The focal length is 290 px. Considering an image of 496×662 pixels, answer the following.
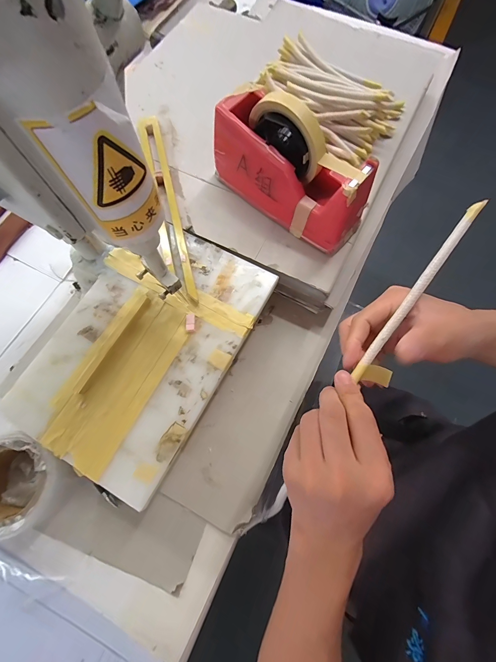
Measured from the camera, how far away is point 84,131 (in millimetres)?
142

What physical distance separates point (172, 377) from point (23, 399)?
0.523 ft

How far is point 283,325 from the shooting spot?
415mm

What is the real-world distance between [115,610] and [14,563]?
123 millimetres

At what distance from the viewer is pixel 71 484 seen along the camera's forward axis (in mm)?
325

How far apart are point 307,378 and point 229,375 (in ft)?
0.344

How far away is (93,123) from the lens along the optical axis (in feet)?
0.470

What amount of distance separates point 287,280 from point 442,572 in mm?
316

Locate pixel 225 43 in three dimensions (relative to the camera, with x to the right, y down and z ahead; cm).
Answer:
(-3.9, -49.4, 50.0)

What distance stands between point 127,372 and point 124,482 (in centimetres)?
11.3

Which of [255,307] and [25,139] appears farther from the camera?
[255,307]

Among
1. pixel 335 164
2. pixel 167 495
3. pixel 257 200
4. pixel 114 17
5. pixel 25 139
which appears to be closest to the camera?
pixel 25 139

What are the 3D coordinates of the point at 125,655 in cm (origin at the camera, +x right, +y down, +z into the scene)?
(-12.5, 33.1, 29.7)

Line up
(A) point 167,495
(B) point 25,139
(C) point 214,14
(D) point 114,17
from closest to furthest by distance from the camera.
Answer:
1. (B) point 25,139
2. (D) point 114,17
3. (A) point 167,495
4. (C) point 214,14

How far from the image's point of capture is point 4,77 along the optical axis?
0.112 metres

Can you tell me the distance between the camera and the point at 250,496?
0.345 meters

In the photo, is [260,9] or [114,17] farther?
[260,9]

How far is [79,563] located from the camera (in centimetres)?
32.3

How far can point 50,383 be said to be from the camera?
0.325m

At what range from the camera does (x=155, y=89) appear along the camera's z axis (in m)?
0.467

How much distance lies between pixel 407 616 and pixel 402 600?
0.043ft

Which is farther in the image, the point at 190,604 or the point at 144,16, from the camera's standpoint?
the point at 144,16

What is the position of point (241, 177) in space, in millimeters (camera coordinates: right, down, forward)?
(-9, -192, 365)
